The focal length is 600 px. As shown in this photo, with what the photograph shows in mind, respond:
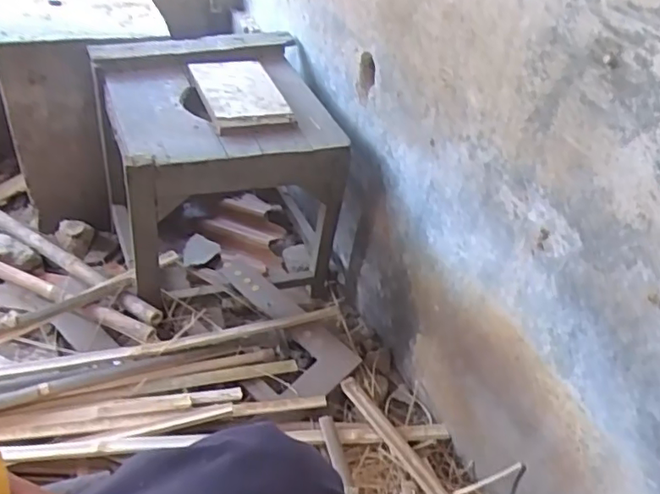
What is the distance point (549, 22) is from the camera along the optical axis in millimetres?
734

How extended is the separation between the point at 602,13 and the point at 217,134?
671mm

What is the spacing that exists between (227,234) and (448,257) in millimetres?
680

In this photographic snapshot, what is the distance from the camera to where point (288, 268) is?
4.830 ft

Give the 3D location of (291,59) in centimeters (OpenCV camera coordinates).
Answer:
(-8.8, -42.7, 136.5)

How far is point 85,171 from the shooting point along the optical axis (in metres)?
1.393

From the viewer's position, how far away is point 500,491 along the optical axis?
40.16 inches

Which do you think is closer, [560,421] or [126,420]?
[560,421]

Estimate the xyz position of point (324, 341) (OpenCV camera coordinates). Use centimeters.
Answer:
(-1.1, 19.4, 123.0)

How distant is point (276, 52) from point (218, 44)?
130mm

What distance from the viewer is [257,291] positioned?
51.51 inches

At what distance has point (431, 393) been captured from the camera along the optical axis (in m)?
1.171

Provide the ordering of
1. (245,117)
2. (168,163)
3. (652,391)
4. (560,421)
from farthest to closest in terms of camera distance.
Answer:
(245,117), (168,163), (560,421), (652,391)

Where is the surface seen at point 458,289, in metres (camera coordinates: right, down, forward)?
(0.220, 0.073, 1.028)

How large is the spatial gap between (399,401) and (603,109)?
28.29 inches

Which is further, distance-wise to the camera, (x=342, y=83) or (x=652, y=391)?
(x=342, y=83)

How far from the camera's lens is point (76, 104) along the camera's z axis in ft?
4.245

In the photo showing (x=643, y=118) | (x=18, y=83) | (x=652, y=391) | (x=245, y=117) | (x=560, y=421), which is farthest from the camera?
(x=18, y=83)

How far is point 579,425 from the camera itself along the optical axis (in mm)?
817

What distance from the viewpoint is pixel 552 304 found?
82.3cm

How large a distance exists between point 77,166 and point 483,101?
968 mm

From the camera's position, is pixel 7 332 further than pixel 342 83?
No

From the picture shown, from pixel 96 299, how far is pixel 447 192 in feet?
2.354
